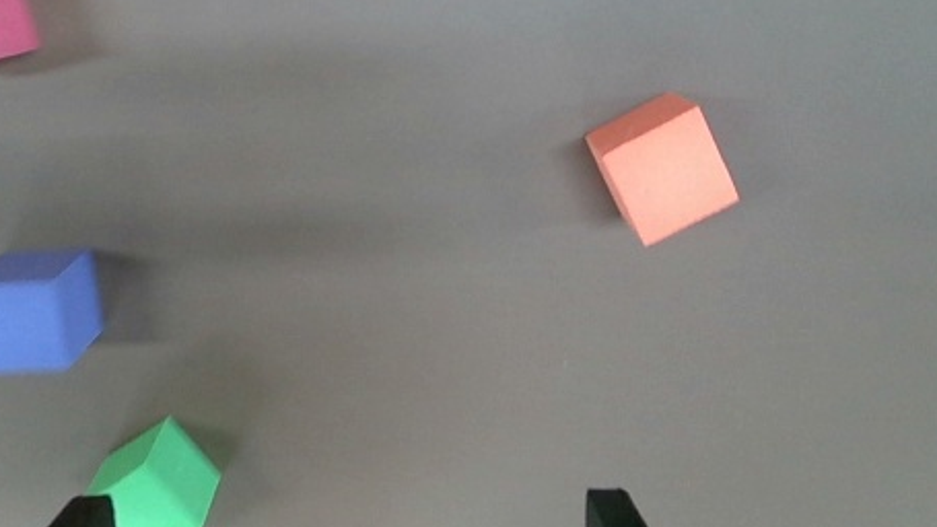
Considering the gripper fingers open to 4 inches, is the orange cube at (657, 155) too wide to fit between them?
no
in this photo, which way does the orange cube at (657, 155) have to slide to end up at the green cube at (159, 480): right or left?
left
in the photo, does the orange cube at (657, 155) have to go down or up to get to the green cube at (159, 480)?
down
